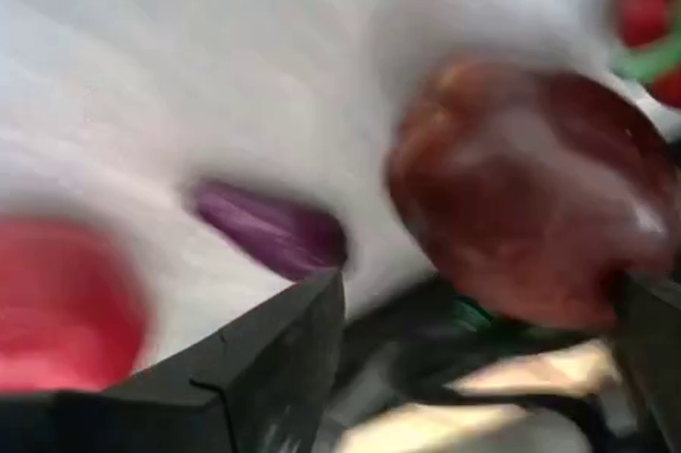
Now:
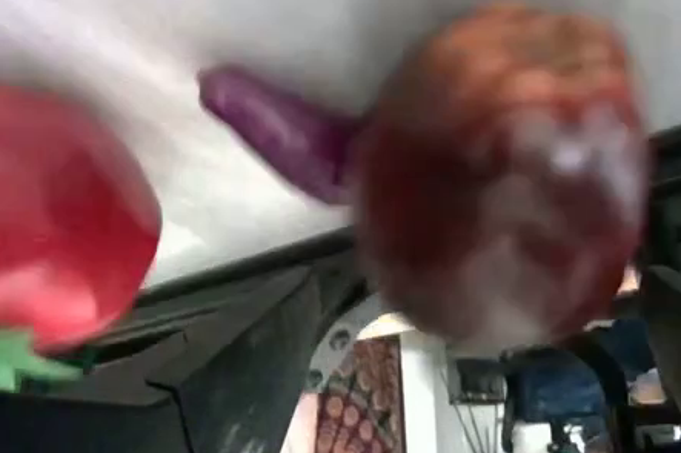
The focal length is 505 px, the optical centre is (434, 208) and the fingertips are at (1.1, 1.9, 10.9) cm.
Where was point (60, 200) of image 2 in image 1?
[68, 301]
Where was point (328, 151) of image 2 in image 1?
[301, 237]
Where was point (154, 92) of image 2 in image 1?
[152, 211]
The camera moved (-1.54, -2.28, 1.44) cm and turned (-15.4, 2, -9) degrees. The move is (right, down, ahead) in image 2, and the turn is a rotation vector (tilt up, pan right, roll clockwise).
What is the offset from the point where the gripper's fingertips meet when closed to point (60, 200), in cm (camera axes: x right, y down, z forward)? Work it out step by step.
Same point in image 1: (68, 301)
Lens distortion: small
Corrected for the turn = (68, 301) rotated by (15.4, -2, 9) degrees = (40, 104)
Parallax in y = 104 - 200 = -96 px
Pixels from centre = 104 - 208 = -104 px
Depth = (focal length × move down - pixels from centre × move ahead) / parallax = (505 × (-2.28) - (-104) × 1.44) / (-96) = (-1151.4 - (-149.76)) / (-96) = -1001.64 / (-96) = 10.4 cm
Right of the camera = (x - centre x) × depth / focal length = (60 - 434) × 10.4 / 505 = -7.7 cm
Down from the camera = (y - centre y) × depth / focal length = (200 - 208) × 10.4 / 505 = -0.2 cm
Offset = (right, down, depth) - fingertips = (-7.7, -0.2, 10.4) - (1.1, 1.9, 10.9) = (-8.8, -2.1, -0.5) cm
Between the fingers? no
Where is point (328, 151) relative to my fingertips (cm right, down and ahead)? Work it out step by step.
Same point in image 1: (301, 237)
Lens distortion: small
Corrected for the turn = (301, 237) rotated by (15.4, -2, 9) degrees = (286, 76)
Parallax in y = 76 - 151 = -75 px
Pixels from centre = 76 - 208 = -132 px
Depth = (focal length × move down - pixels from centre × move ahead) / parallax = (505 × (-2.28) - (-132) × 1.44) / (-75) = (-1151.4 - (-190.08)) / (-75) = -961.32 / (-75) = 12.8 cm
Right of the camera = (x - centre x) × depth / focal length = (328 - 434) × 12.8 / 505 = -2.7 cm
Down from the camera = (y - centre y) × depth / focal length = (151 - 208) × 12.8 / 505 = -1.4 cm
Offset = (right, down, depth) - fingertips = (-2.7, -1.4, 12.8) - (1.1, 1.9, 10.9) = (-3.8, -3.3, 1.9) cm
Between the fingers? no
